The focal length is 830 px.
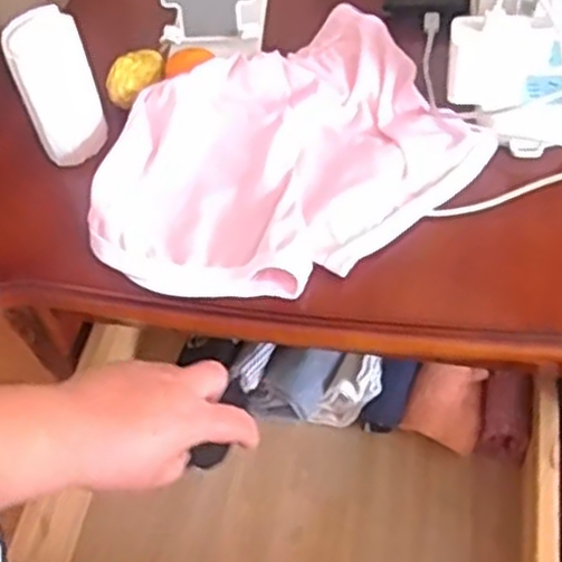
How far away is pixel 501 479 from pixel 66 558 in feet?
1.148

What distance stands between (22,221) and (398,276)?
28.2cm

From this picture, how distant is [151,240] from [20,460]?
7.75 inches

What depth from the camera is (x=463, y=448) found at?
0.663 meters

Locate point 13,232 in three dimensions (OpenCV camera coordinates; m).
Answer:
(-0.198, -0.036, 0.612)

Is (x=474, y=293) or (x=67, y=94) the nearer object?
(x=474, y=293)

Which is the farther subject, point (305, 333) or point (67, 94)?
point (67, 94)

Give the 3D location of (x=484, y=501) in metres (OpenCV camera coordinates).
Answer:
(0.162, 0.176, 0.664)

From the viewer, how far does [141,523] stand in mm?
673

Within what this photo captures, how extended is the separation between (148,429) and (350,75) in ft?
1.024

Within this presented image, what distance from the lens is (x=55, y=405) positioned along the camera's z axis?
0.454 m

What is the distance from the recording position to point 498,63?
0.579 meters

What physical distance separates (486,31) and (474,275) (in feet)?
0.552

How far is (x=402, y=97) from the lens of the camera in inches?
24.73

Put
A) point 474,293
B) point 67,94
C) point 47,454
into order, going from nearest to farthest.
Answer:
point 47,454 → point 474,293 → point 67,94

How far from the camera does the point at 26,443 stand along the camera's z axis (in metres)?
0.429

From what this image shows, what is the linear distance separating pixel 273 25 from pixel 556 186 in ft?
0.964

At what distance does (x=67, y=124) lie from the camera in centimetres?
62.1

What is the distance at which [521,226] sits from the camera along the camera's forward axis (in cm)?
56.2

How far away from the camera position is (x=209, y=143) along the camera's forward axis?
623 mm

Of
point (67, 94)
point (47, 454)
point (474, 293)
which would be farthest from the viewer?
point (67, 94)

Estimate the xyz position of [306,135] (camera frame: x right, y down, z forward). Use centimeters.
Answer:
(1.9, -10.9, 61.6)
